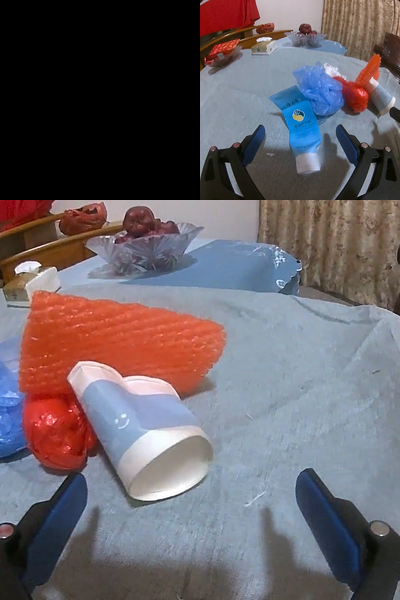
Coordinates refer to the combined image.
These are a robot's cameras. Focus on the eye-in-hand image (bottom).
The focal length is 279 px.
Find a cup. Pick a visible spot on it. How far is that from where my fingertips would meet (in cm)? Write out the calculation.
Where the fingertips would meet: pixel (193, 471), depth: about 12.9 cm
Cup: pixel (142, 421), depth: about 12.8 cm
Forward = object depth - fingertip depth = 12.8 - 12.9 = -0.1 cm
Right of the fingertips: about -2.4 cm
Down from the fingertips: about -2.4 cm
Total distance = sqrt(forward^2 + right^2 + down^2) = sqrt((-0.1)^2 + (-2.4)^2 + (-2.4)^2) = 3.4 cm
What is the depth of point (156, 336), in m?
0.17
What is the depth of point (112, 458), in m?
0.13
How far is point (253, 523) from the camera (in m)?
0.14
